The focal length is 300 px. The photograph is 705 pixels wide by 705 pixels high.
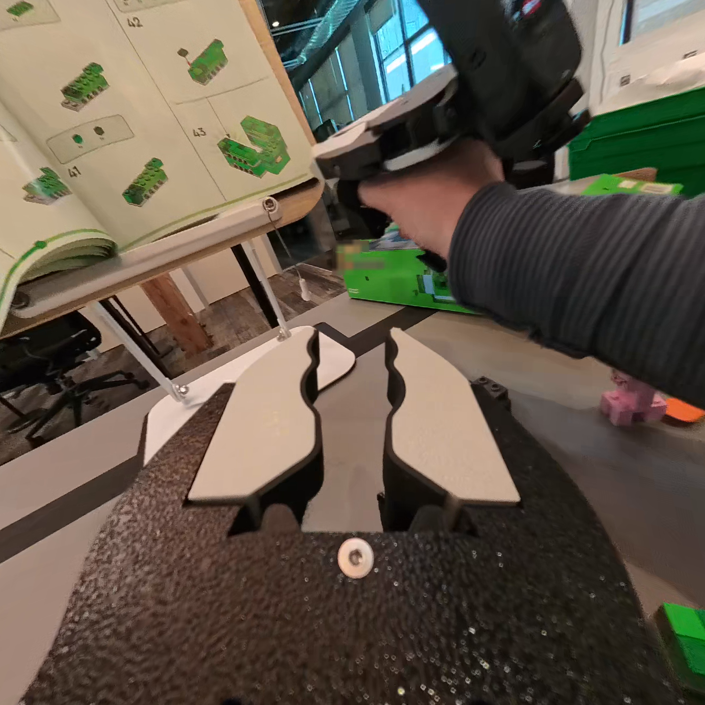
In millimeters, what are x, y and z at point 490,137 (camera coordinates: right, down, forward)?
(62, -98, 134)

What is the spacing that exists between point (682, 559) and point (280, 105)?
0.40 metres

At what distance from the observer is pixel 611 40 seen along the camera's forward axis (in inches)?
110.56

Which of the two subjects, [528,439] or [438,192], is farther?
[438,192]

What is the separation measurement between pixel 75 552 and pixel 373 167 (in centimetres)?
34.1

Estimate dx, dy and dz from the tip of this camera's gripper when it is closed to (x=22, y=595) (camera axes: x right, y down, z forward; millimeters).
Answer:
(-229, 177, 61)

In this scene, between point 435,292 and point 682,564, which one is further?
point 435,292

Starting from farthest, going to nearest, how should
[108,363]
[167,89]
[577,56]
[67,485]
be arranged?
1. [108,363]
2. [67,485]
3. [167,89]
4. [577,56]

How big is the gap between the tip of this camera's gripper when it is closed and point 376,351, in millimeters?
183

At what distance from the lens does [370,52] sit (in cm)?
498.4

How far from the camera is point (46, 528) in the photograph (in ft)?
0.83

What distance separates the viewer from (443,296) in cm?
33.8

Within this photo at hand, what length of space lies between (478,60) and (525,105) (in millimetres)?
25

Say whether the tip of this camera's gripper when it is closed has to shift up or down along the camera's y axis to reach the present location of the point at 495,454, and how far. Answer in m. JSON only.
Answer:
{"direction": "down", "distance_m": 0.034}

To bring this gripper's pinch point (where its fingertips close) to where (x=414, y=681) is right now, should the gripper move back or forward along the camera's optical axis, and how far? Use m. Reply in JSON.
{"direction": "back", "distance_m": 0.106}

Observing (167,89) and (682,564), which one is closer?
(682,564)

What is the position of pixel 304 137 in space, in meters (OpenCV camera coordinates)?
(-0.045, -0.200, 0.275)

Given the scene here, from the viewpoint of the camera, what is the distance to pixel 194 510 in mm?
60

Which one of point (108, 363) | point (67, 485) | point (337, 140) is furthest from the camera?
point (108, 363)

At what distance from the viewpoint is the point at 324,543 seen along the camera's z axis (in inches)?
2.02

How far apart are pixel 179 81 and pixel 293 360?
0.919ft

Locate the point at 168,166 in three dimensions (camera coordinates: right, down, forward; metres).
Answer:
(-0.144, -0.146, 0.232)

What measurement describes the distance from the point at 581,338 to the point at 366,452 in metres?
0.15

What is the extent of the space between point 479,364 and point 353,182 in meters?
0.18

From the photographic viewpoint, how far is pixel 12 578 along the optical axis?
0.22 m

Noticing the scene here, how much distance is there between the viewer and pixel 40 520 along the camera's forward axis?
0.863 feet

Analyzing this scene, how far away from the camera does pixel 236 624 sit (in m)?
0.04
